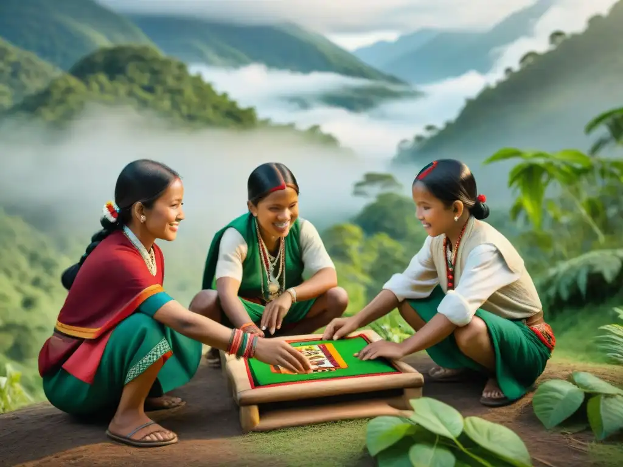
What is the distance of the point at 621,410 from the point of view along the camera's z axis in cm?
234

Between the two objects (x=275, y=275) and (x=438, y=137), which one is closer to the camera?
(x=275, y=275)

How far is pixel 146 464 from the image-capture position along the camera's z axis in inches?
89.6

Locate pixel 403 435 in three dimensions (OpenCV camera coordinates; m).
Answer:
(0.32, 0.71, 2.11)

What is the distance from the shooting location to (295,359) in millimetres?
2504

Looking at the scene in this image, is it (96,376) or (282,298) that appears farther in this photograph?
(282,298)

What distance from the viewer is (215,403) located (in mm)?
2986

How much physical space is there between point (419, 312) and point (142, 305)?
1.38 meters

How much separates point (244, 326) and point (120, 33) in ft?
18.1

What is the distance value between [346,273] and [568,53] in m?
4.04

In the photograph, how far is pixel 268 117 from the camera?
7.35m

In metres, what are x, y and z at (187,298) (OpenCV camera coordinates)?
(-1.28, 0.67, 6.23)

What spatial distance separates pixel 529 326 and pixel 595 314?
1.96 meters

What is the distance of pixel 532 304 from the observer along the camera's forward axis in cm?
290

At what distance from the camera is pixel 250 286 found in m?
3.34

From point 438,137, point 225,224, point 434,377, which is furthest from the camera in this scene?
point 438,137

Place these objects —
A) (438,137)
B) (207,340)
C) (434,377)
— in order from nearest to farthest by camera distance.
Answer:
(207,340) → (434,377) → (438,137)

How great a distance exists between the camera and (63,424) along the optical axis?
8.89ft

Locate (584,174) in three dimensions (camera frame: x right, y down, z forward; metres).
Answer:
(2.43, -0.52, 5.35)

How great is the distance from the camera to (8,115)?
6441 mm

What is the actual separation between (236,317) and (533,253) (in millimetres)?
4102

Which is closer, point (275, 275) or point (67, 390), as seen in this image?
point (67, 390)

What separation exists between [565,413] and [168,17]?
656cm
